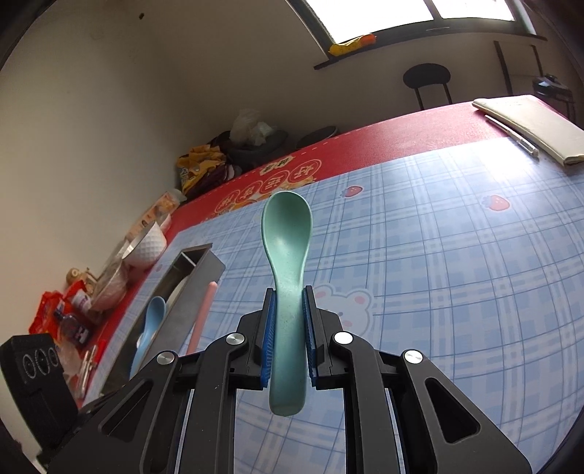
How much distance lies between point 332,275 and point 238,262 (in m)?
0.14

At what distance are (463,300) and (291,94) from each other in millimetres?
1220

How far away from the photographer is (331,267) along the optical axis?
206mm

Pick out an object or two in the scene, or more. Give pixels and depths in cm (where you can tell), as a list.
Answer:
- green spoon (287, 233): 14.9 cm
- notebook (533, 124)

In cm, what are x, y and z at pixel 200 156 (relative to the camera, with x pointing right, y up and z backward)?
(-42.8, 42.4, -99.4)

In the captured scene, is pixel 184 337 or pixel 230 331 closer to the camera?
pixel 230 331

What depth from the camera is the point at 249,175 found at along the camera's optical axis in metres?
0.59

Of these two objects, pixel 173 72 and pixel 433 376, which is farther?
pixel 173 72

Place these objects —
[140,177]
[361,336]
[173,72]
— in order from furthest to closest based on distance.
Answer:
[173,72] > [140,177] > [361,336]

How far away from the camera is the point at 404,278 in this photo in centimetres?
15.5

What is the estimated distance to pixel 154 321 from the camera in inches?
10.26

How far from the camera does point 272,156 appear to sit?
1075 millimetres

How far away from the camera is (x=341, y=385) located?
6.3cm

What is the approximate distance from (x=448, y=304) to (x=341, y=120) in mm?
1156

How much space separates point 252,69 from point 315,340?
131.6 centimetres

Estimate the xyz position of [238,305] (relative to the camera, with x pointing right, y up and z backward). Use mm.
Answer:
(-54, -69, -234)

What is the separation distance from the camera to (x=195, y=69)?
3.206ft

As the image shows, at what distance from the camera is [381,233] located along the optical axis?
20.0cm
